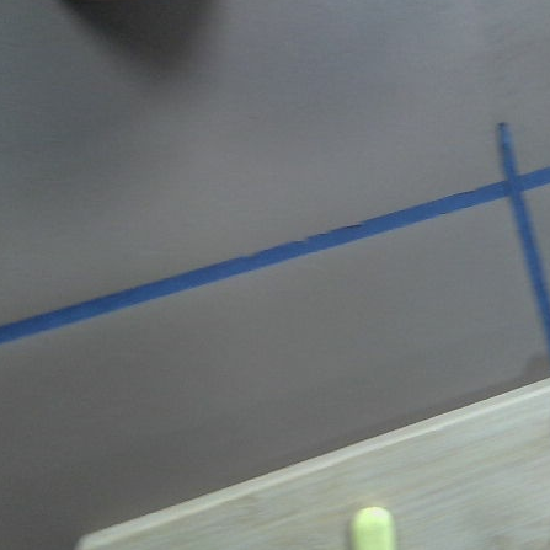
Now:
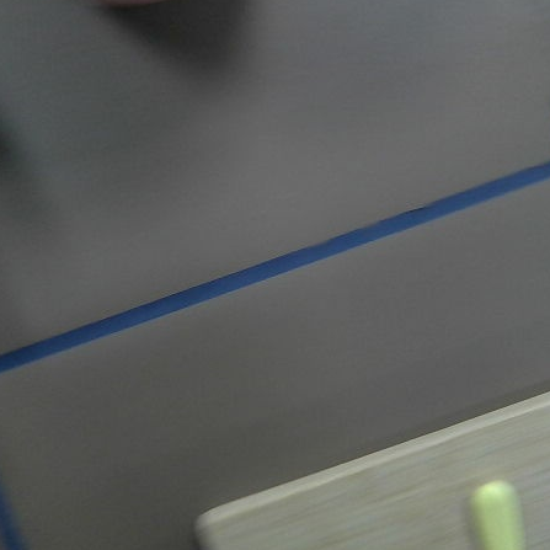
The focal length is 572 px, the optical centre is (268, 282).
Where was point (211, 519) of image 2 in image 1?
[89, 544]
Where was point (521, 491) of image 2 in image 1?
[400, 515]
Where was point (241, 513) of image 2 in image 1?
[120, 538]
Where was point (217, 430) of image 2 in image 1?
[100, 451]
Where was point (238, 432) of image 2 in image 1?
[122, 454]
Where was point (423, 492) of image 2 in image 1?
[306, 516]
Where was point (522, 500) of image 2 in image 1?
[401, 524]
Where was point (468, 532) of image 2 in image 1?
out of view
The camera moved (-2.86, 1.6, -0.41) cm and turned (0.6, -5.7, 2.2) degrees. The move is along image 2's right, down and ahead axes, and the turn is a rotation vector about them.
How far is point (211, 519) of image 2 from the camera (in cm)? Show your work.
In image 1: (89, 544)
Lens distortion: small
Without the rotation = (89, 544) rotated by (-0.6, 5.7, -2.2) degrees = (159, 550)
Disparity in x = 159 − 211 = -52 px
Pixels from centre = 159 − 268 = -109 px
Depth = (focal length × move right − pixels from centre × move ahead) / disparity = (572 × (-2.86) − (-109) × (-0.41)) / (-52) = (-1635.92 − 44.69) / (-52) = -1680.61 / (-52) = 32.3 cm
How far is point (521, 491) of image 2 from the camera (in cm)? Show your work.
In image 1: (400, 515)
Lens distortion: small
Without the rotation = (400, 515) rotated by (-0.6, 5.7, -2.2) degrees = (472, 522)
Disparity in x = 472 − 521 = -49 px
Pixels from centre = 472 − 268 = 204 px
Depth = (focal length × move right − pixels from centre × move ahead) / disparity = (572 × (-2.86) − 204 × (-0.41)) / (-49) = (-1635.92 − (-83.64)) / (-49) = -1552.28 / (-49) = 31.7 cm
